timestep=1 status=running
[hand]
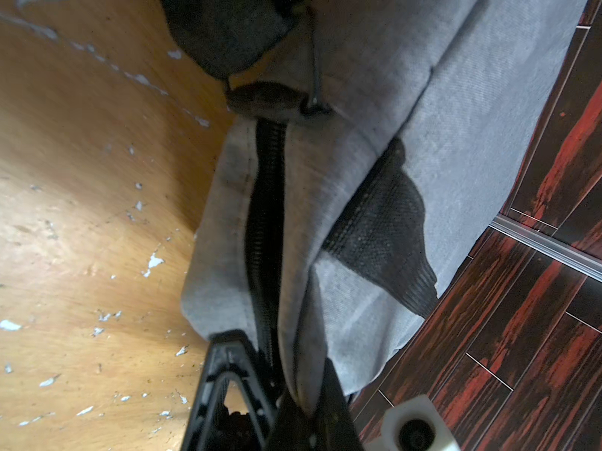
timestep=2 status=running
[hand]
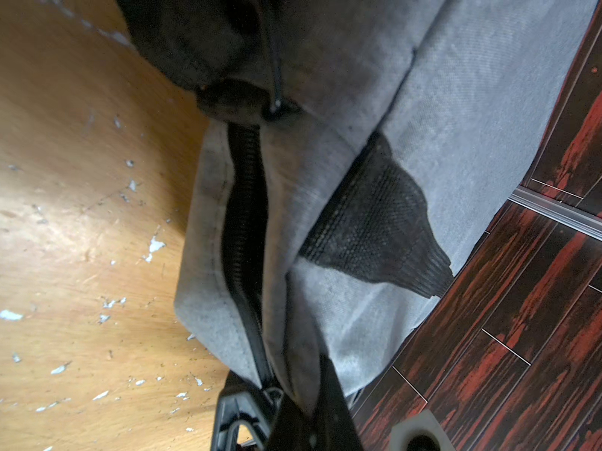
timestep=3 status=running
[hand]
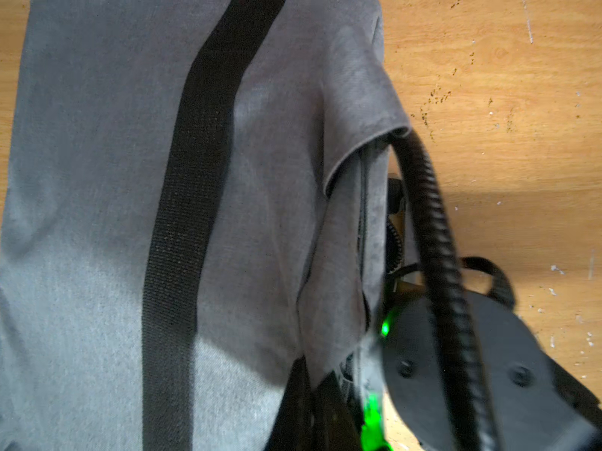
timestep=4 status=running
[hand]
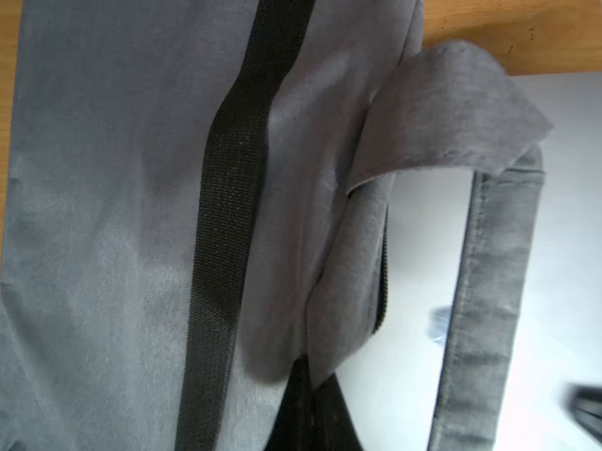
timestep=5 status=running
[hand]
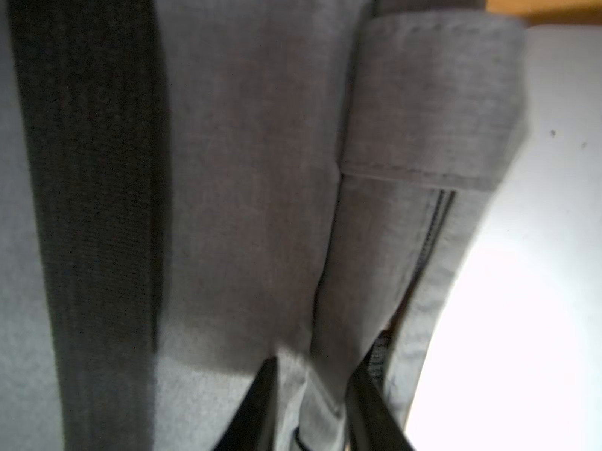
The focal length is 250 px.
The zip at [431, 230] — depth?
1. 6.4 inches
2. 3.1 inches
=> 2
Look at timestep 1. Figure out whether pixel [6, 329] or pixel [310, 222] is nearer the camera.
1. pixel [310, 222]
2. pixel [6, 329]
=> 1
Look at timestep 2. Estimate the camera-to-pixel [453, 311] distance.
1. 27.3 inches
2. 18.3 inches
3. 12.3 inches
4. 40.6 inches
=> 1
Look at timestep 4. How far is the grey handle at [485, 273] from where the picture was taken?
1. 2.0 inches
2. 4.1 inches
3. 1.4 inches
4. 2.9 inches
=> 2
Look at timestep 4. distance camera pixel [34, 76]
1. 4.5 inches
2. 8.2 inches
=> 2
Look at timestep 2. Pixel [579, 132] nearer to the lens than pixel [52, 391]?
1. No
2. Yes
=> 1
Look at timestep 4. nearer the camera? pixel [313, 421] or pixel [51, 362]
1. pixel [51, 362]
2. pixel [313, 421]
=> 2
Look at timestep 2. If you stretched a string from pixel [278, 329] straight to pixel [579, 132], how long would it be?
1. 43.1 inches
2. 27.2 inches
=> 2
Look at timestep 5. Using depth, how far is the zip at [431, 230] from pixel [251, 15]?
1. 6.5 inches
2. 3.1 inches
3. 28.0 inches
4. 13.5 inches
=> 2
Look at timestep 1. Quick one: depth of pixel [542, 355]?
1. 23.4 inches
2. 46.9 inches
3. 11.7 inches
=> 1
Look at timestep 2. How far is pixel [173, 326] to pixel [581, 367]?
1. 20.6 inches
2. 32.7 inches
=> 2
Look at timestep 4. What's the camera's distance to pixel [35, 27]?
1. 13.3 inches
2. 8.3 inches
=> 2
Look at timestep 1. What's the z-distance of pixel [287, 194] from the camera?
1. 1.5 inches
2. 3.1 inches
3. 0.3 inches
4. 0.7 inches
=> 2
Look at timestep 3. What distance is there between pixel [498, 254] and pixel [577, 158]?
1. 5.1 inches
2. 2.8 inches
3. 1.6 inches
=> 1
